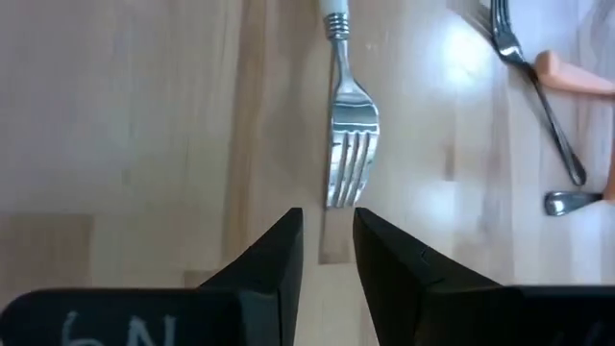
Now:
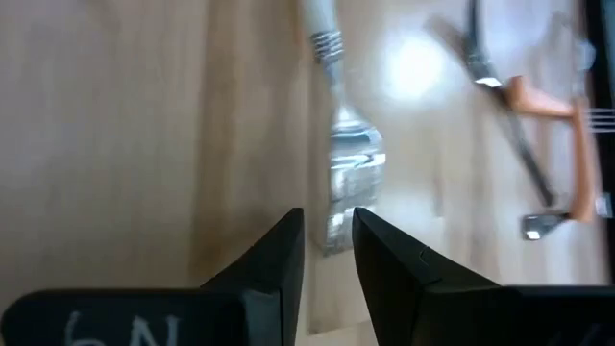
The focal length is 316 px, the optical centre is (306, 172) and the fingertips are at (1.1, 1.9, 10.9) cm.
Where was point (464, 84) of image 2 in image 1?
[490, 59]
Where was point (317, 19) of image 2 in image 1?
[332, 2]
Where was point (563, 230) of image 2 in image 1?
[594, 210]
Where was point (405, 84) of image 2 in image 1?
[424, 57]
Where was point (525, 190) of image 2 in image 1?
[551, 166]
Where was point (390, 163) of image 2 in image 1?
[401, 130]
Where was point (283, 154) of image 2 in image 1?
[301, 118]
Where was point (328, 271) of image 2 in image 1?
[337, 217]
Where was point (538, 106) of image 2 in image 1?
[573, 82]
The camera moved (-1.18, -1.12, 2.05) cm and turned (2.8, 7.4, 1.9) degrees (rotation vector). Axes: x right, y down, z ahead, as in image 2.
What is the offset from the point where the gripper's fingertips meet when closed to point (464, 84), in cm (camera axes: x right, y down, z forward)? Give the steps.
Same point in image 1: (490, 59)
Lens distortion: small
With the camera's turn undone = (490, 59) rotated by (-2.8, -7.4, -1.9) degrees = (433, 78)
Parallax in x = 433 - 464 = -31 px
Pixels from centre = 433 - 306 = 127 px
Depth = (focal length * move right - pixels from centre * move ahead) / parallax = (316 * (-1.18) - 127 * 2.05) / (-31) = (-372.88 - 260.35) / (-31) = -633.23 / (-31) = 20.4 cm
Right of the camera: about 10.4 cm
Down from the camera: about -5.8 cm
From the fingertips = (right, down, depth) - fingertips = (10.4, -5.8, 20.4) - (1.1, 1.9, 10.9) = (9.3, -7.7, 9.5) cm
Between the fingers? no
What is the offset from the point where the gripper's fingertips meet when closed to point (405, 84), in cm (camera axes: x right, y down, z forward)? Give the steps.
Same point in image 1: (424, 57)
Lens distortion: small
With the camera's turn undone = (424, 57) rotated by (-2.8, -7.4, -1.9) degrees = (375, 75)
Parallax in x = 375 - 405 = -30 px
Pixels from centre = 375 - 306 = 69 px
Depth = (focal length * move right - pixels from centre * move ahead) / parallax = (316 * (-1.18) - 69 * 2.05) / (-30) = (-372.88 - 141.45) / (-30) = -514.33 / (-30) = 17.1 cm
Right of the camera = (x - centre x) * depth / focal length = (405 - 306) * 17.1 / 316 = 5.4 cm
Down from the camera = (y - centre y) * depth / focal length = (84 - 172) * 17.1 / 316 = -4.8 cm
From the fingertips = (right, down, depth) - fingertips = (5.4, -4.8, 17.1) - (1.1, 1.9, 10.9) = (4.3, -6.7, 6.2) cm
Between the fingers? no
